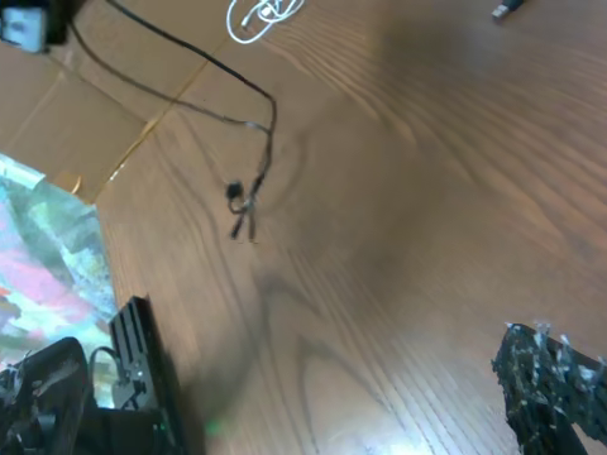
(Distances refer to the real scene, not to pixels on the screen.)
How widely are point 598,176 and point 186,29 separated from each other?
69.2 centimetres

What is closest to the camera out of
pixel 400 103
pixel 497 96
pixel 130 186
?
pixel 497 96

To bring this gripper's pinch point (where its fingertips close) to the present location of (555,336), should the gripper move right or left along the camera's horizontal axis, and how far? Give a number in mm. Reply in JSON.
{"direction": "right", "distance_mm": 175}

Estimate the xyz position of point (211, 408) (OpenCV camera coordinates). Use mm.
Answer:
(-97, 191, 427)

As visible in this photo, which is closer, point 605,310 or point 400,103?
point 605,310

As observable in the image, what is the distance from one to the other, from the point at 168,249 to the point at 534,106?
47.6 centimetres

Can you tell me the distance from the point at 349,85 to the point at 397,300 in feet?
0.922

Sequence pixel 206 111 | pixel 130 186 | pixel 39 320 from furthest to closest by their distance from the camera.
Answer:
pixel 39 320 > pixel 130 186 > pixel 206 111

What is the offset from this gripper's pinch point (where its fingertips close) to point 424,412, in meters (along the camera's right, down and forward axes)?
(0.095, 0.104, 0.216)

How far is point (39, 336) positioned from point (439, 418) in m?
1.015

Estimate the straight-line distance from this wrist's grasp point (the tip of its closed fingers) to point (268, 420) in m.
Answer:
0.324

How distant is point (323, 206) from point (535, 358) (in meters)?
0.370

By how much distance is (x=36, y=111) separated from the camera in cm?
69.7

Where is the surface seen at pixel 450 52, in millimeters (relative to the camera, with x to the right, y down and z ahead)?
(154, -184, 436)

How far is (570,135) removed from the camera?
13.06 inches

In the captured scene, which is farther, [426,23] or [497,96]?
[426,23]

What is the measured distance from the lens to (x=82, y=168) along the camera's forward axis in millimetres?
788

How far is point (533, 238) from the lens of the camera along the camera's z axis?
1.040ft

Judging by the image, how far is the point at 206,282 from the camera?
0.512m

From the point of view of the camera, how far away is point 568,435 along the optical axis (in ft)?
0.273

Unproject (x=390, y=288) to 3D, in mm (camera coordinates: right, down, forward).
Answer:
(76, 54, 367)

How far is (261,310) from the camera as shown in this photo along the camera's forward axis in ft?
1.452

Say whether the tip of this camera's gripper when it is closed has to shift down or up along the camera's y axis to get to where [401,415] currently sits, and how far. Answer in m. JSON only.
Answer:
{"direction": "down", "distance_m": 0.110}

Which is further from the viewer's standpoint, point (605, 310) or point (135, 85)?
point (135, 85)

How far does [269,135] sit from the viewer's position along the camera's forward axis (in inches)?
22.02

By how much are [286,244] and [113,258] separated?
373mm

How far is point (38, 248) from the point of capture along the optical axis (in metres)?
0.839
